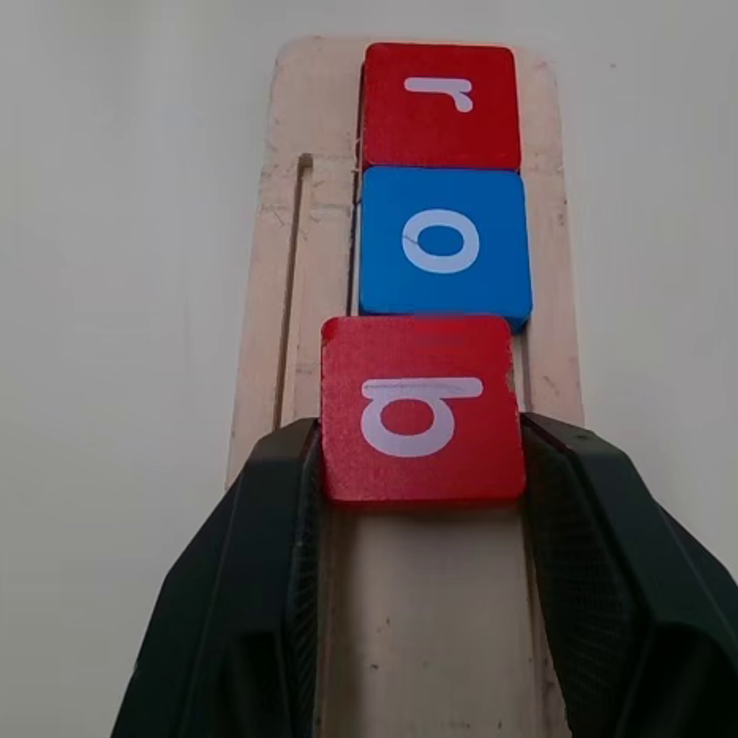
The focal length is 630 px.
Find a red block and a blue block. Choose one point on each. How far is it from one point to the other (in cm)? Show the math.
Red block: pixel (421, 430), depth: about 9.1 cm
Blue block: pixel (443, 229), depth: about 11.2 cm
Gap across the image: about 3.5 cm
Depth gap = 11.2 - 9.1 = 2.1 cm
Total distance = sqrt(gap across the image^2 + depth gap^2) = sqrt(3.5^2 + 2.1^2) = 4.1 cm
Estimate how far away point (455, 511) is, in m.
0.100
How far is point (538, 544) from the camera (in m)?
0.089
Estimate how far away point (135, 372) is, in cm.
12.1
